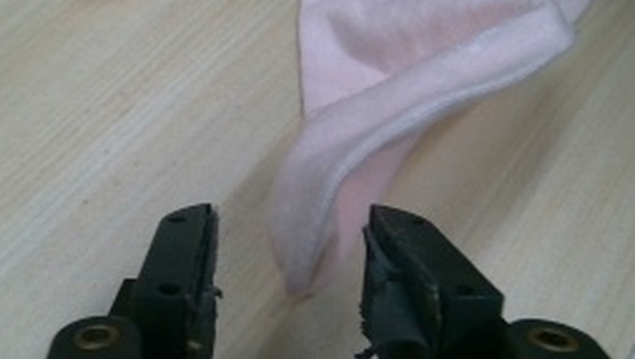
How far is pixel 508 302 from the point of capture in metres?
0.144

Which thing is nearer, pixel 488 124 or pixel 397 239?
pixel 397 239

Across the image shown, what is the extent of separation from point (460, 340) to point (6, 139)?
12.7 cm

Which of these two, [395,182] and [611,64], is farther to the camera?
[611,64]

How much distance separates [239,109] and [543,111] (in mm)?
92

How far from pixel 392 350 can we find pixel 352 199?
0.066 meters

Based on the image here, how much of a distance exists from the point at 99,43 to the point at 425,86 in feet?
0.318

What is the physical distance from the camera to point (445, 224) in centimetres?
15.1

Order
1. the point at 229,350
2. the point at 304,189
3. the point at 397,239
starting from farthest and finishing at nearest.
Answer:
the point at 304,189 → the point at 229,350 → the point at 397,239

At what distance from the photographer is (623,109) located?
0.602ft

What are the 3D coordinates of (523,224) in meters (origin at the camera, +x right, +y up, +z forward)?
(0.055, -0.013, 0.156)

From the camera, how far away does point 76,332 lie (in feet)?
0.224

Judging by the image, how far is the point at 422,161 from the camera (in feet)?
0.527

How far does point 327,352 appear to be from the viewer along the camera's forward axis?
0.129 m

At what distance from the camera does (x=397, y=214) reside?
0.102m

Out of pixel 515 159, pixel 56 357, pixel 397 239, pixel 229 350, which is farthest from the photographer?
pixel 515 159

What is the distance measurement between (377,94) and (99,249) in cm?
8.8

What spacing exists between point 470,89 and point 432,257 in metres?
0.088

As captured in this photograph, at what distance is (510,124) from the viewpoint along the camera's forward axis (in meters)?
0.172

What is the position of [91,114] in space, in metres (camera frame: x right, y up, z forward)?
(-0.064, 0.019, 0.149)

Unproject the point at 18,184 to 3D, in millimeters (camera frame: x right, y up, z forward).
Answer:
(-79, -1, 135)

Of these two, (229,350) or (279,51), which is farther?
(279,51)

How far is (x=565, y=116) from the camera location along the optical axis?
17.8cm
